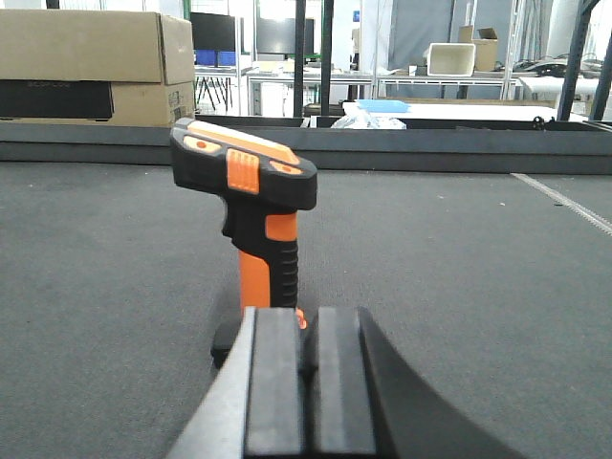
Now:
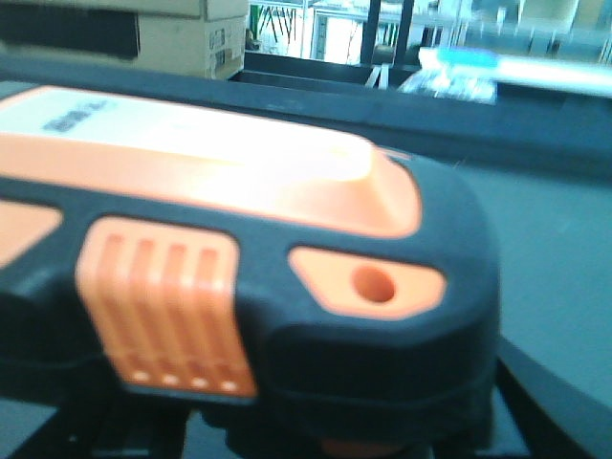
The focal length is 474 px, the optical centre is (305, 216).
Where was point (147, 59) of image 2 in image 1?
[120, 118]
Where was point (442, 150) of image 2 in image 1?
[355, 163]
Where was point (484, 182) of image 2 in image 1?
[386, 180]
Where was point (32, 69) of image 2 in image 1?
[24, 133]
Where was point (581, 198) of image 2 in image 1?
[454, 183]
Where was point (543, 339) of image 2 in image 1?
[414, 250]
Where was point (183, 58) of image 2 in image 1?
[149, 115]
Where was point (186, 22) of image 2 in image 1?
[150, 87]
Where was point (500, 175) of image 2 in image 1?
[398, 175]
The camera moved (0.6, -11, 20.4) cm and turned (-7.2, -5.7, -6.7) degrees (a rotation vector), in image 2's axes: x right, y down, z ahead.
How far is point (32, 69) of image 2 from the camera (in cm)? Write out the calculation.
In image 1: (24, 133)
Lens distortion: small
With the camera's turn undone = (24, 133) rotated by (7.2, 5.7, 6.7) degrees = (91, 47)
Parallax in x = 91 − 32 = 59 px
Pixels from centre = 91 − 305 = -214 px
Depth = (focal length × move right − pixels from centre × move ahead) ÷ parallax = (474 × 0.6 − (-214) × 20.4) ÷ 59 = (284.4 − (-4365.6)) ÷ 59 = 4650 ÷ 59 = 78.8 cm
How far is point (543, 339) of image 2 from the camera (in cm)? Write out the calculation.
In image 1: (414, 250)
Lens distortion: small
With the camera's turn undone = (414, 250) rotated by (7.2, 5.7, 6.7) degrees = (463, 206)
Parallax in y = 206 − 339 = -133 px
Pixels from centre = 206 − 216 = -10 px
Depth = (focal length × move down − pixels from centre × move ahead) ÷ parallax = (474 × (-11) − (-10) × 20.4) ÷ (-133) = (-5214 − (-204)) ÷ (-133) = -5010 ÷ (-133) = 37.7 cm
